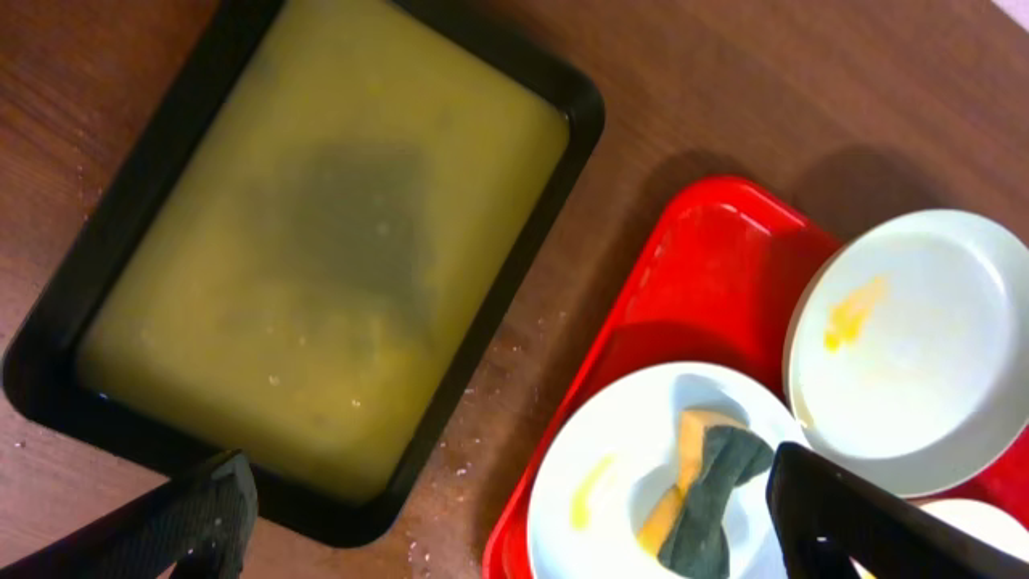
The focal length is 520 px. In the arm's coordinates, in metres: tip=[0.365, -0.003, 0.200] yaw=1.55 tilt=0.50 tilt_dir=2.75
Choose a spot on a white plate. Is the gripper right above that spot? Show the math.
White plate: pixel (619, 427)
Where the gripper would land: (442, 352)
Gap right in the picture: about 0.108 m
Gap up in the picture: about -0.046 m
Picture right, in the arm's axes = (cos(yaw), sin(yaw)) = (cos(1.55), sin(1.55)) = (0.021, 1.000)
Picture up, in the arm's axes = (-sin(yaw), cos(yaw)) = (-1.000, 0.021)
Move = gap right * picture right + gap up * picture up = 0.108 * (0.021, 1.000) + (-0.046) * (-1.000, 0.021) = (0.048, 0.107) m
New position = tip + move = (0.365, -0.003) + (0.048, 0.107) = (0.413, 0.104) m
Distance to move = sqrt(0.048^2 + 0.107^2) = 0.117 m
Lined up (within 0.02 m)? 0.117 >= 0.02, so no
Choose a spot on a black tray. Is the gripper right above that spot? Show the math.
Black tray: pixel (55, 402)
Where the gripper would land: (442, 352)
Gap right in the picture: about -0.182 m
Gap up in the picture: about -0.020 m
Picture right, in the arm's axes = (cos(yaw), sin(yaw)) = (cos(1.55), sin(1.55)) = (0.021, 1.000)
Picture up, in the arm's axes = (-sin(yaw), cos(yaw)) = (-1.000, 0.021)
Move = gap right * picture right + gap up * picture up = -0.182 * (0.021, 1.000) + (-0.020) * (-1.000, 0.021) = (0.016, -0.182) m
New position = tip + move = (0.365, -0.003) + (0.016, -0.182) = (0.381, -0.185) m
Distance to move = sqrt(0.016^2 + (-0.182)^2) = 0.183 m
Lined up (within 0.02 m)? 0.183 >= 0.02, so no
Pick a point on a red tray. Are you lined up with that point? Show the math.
Red tray: pixel (733, 254)
Where the gripper would land: (442, 352)
Gap right in the picture: about 0.185 m
Gap up in the picture: about 0.061 m
Picture right, in the arm's axes = (cos(yaw), sin(yaw)) = (cos(1.55), sin(1.55)) = (0.021, 1.000)
Picture up, in the arm's axes = (-sin(yaw), cos(yaw)) = (-1.000, 0.021)
Move = gap right * picture right + gap up * picture up = 0.185 * (0.021, 1.000) + 0.061 * (-1.000, 0.021) = (-0.057, 0.186) m
New position = tip + move = (0.365, -0.003) + (-0.057, 0.186) = (0.308, 0.183) m
Distance to move = sqrt((-0.057)^2 + 0.186^2) = 0.195 m
Lined up (within 0.02 m)? 0.195 >= 0.02, so no
